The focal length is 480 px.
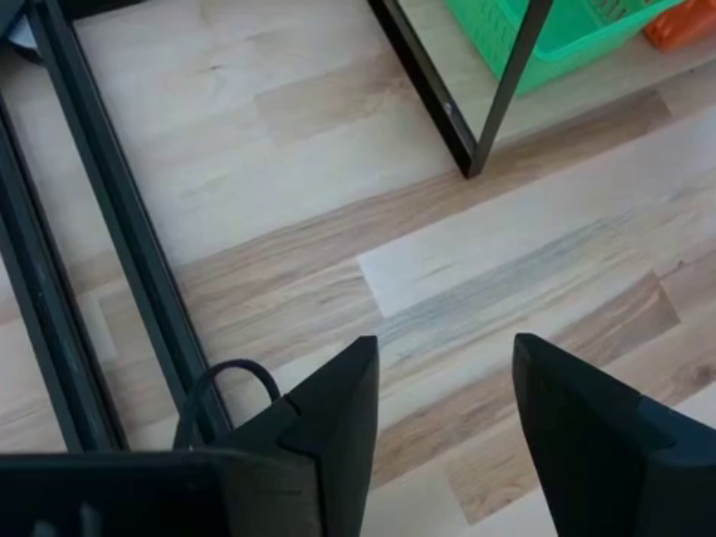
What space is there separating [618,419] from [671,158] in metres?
0.36

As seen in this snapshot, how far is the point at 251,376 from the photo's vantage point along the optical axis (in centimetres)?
29.4

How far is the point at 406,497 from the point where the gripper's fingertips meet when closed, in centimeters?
20.7

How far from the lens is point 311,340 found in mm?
300

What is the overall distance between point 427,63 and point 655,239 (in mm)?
202

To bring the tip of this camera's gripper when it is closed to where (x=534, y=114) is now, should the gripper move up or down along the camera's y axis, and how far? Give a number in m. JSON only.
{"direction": "up", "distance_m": 0.117}

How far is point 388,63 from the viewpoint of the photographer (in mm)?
350

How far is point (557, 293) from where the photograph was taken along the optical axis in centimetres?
31.3

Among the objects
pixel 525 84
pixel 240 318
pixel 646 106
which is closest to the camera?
pixel 525 84

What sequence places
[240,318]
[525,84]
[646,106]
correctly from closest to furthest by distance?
[525,84], [240,318], [646,106]

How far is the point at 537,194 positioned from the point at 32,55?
34.3 cm

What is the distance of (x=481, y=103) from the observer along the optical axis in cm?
29.3

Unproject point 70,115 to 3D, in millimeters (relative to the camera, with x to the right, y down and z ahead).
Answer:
(-173, -93, 309)

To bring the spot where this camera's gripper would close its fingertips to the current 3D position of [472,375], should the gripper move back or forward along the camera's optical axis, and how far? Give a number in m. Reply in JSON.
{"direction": "forward", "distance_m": 0.190}

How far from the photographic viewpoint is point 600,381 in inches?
3.01

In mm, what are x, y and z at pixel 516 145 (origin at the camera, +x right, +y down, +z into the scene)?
(114, -88, 338)

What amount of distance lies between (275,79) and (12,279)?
0.20 m

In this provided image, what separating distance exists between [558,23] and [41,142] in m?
0.35

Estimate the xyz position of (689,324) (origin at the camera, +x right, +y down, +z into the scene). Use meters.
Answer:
(0.229, 0.039, 0.311)

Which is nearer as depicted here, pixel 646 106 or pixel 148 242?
pixel 148 242

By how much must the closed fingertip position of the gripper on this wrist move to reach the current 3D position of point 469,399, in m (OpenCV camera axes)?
(0.049, 0.061, 0.187)

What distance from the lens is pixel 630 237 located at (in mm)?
325

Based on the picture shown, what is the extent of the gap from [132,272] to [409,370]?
0.17 metres

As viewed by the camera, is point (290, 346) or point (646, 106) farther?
point (646, 106)

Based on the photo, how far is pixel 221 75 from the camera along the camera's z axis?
1.122ft

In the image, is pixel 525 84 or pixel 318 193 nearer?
pixel 525 84

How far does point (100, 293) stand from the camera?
30.2 centimetres
